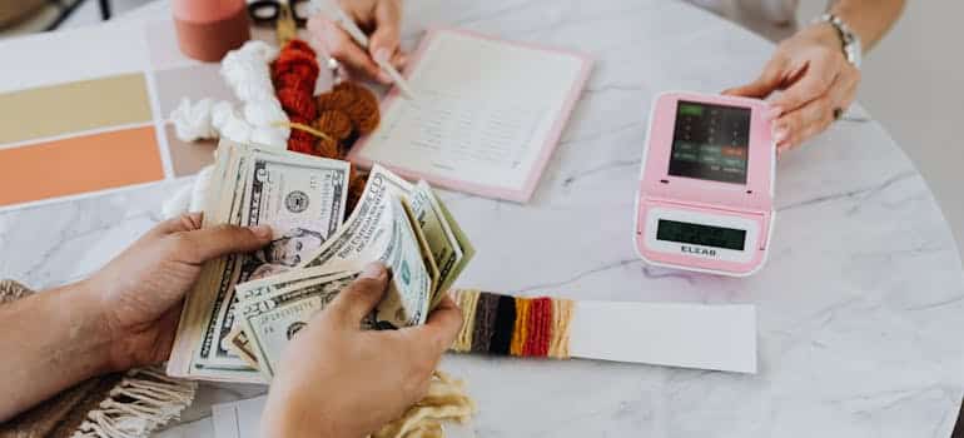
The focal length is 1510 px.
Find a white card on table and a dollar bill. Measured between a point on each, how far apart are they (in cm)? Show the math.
White card on table: at (666, 334), depth ≈ 98.0 cm
Dollar bill: at (256, 202), depth ≈ 95.4 cm
Difference across the image ≈ 27.7 cm
Depth difference = 98.0 − 95.4 = 2.6 cm
Total distance = √(difference across the image² + depth difference²) = √(27.7² + 2.6²) = 27.8 cm
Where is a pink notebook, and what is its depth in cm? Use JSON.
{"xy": [477, 114], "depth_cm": 114.0}
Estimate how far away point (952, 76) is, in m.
1.483
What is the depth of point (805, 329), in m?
0.986
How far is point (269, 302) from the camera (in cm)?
88.7
